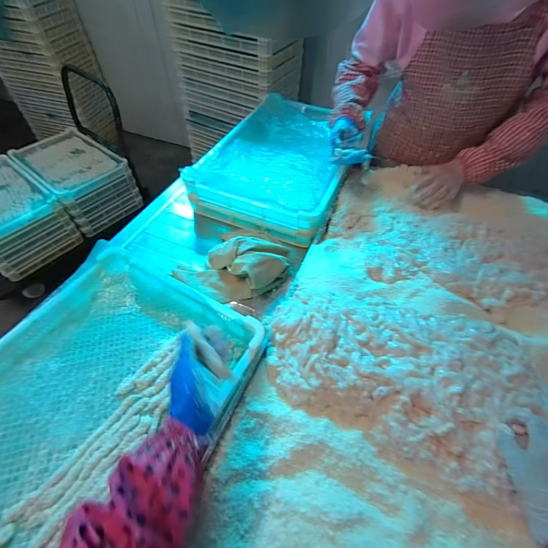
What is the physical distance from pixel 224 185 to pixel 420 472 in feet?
2.434

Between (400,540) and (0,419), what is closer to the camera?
(400,540)

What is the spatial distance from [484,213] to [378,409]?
0.680 meters

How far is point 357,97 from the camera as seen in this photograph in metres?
0.802

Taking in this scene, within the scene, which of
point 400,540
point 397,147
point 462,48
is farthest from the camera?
point 397,147

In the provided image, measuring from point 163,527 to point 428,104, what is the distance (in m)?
0.990

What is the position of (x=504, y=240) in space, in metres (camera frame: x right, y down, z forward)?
(0.499, -0.073, 0.638)

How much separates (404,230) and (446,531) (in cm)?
54.0

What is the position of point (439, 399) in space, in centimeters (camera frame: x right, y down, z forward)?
(24.3, 18.5, 43.4)

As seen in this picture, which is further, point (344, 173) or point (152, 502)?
point (344, 173)

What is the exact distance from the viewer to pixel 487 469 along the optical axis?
15.79 inches

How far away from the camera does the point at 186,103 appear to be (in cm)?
181.7

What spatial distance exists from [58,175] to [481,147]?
6.483 feet

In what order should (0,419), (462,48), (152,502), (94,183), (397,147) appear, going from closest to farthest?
(152,502) → (0,419) → (462,48) → (397,147) → (94,183)

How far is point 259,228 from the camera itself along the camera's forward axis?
0.823 m

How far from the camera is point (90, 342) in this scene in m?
0.553

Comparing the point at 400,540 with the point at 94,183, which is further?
the point at 94,183

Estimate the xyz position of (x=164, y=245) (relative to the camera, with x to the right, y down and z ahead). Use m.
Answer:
(-0.312, -0.081, 0.843)

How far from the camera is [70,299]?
586 mm

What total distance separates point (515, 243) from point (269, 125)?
32.39 inches

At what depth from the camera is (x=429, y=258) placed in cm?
62.2

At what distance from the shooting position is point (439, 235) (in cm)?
66.1

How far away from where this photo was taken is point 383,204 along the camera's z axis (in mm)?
804
